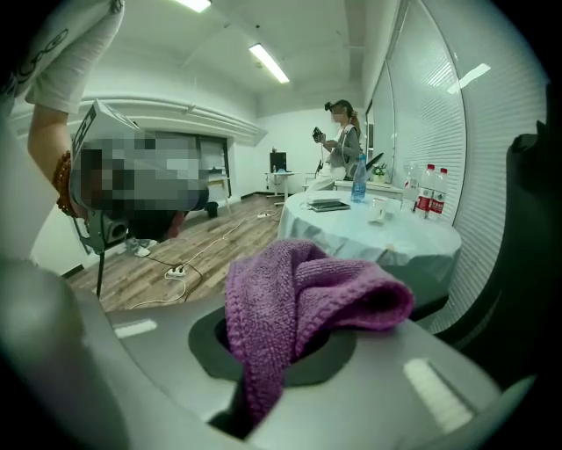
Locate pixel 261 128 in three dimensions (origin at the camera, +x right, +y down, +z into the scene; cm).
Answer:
(-51.4, -258.6, 333.6)

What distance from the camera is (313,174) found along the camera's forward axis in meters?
3.484

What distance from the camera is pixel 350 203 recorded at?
59.0cm

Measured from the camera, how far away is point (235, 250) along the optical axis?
59.21 inches

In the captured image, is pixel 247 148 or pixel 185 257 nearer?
pixel 185 257

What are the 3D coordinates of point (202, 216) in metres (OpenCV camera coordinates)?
(-1.648, -0.056, 2.607)

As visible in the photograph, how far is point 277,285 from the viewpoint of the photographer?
0.069 m

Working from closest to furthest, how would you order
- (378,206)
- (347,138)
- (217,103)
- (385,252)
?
1. (385,252)
2. (378,206)
3. (347,138)
4. (217,103)

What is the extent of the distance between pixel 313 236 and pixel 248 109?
14.273 ft

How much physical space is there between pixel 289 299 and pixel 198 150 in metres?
3.555

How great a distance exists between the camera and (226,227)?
2.120 metres

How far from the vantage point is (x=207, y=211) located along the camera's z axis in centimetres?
256.5

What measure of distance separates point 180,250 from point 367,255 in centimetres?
188.1

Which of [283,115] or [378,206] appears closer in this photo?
[378,206]

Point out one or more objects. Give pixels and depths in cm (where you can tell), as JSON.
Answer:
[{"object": "purple knitted cloth", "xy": [306, 290]}, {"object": "round table", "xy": [378, 232], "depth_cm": 31.2}]

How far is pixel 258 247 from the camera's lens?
62.61 inches

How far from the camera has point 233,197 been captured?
3.773m

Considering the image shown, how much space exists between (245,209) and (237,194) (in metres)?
0.951
